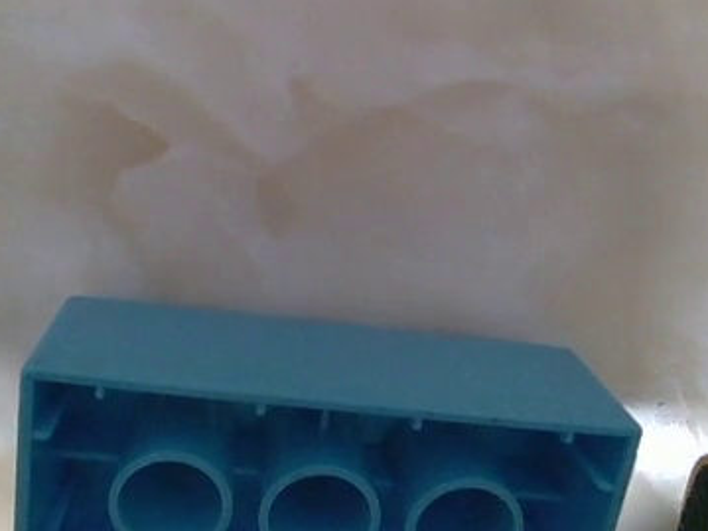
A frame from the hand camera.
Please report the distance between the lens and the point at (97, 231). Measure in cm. 9.5 cm
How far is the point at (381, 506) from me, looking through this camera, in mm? 94 mm
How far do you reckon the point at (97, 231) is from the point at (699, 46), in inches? 3.0 in
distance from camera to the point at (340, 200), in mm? 97 mm
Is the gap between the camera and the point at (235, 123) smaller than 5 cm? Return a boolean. False
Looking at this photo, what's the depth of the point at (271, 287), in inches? 3.9 in
